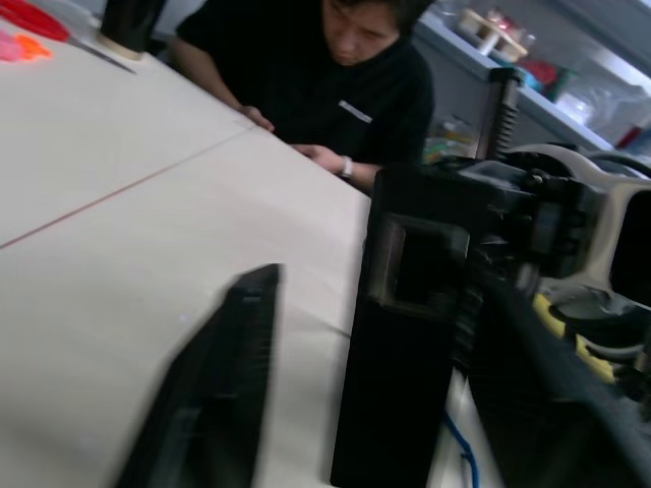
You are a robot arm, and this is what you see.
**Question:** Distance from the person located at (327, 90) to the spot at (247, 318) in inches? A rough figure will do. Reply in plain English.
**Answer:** A string stretched from the spot at (247, 318) to the person located at (327, 90) would measure 33 inches.

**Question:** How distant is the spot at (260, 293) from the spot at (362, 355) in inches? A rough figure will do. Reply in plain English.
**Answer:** Straight-line distance, the spot at (362, 355) to the spot at (260, 293): 1 inch.

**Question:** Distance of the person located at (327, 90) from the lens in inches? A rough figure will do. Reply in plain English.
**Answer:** In this image, the depth of the person located at (327, 90) is roughly 33 inches.

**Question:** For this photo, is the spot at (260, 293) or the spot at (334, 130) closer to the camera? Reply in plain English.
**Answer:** Looking at the spot at (260, 293) and the spot at (334, 130), what sits nearer the lens is the spot at (260, 293).

